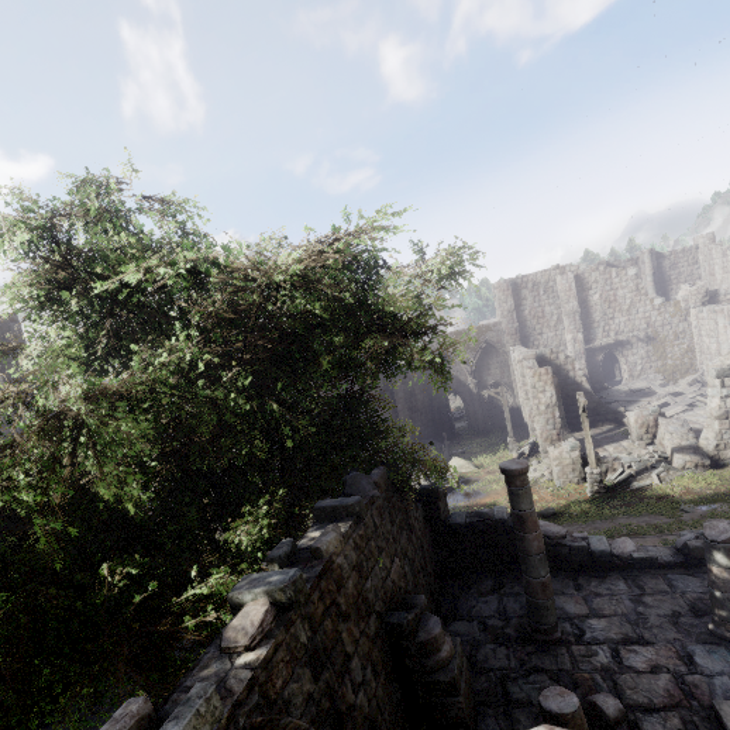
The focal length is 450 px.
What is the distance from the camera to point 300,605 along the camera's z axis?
4.85 metres

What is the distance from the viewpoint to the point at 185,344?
20.8 feet

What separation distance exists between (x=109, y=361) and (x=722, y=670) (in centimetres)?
1297

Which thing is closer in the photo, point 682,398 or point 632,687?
point 632,687

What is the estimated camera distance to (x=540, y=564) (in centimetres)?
955

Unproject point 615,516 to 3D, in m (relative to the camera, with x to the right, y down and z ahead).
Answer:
(10.10, 6.20, 18.47)

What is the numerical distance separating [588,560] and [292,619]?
33.2 feet

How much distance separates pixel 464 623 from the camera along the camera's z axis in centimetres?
1071

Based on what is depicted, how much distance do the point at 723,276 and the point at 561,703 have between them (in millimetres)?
48748

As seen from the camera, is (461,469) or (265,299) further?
(461,469)

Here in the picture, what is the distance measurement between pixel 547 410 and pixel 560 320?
54.6 feet

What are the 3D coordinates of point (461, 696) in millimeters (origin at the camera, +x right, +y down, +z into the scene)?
(1589, 5518, 7219)

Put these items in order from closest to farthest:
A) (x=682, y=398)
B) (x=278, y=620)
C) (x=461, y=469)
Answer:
(x=278, y=620), (x=461, y=469), (x=682, y=398)

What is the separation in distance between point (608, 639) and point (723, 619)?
211cm

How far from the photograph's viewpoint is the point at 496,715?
8097 mm

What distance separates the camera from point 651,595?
34.6ft

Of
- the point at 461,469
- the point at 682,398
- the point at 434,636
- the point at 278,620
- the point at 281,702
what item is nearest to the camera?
the point at 281,702

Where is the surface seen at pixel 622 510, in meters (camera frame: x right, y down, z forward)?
(10.58, 6.09, 18.87)

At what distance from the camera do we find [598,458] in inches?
889

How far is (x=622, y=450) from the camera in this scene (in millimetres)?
26135

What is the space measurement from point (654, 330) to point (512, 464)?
1447 inches

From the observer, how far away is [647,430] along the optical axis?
2589 cm

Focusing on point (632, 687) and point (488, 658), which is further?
point (488, 658)
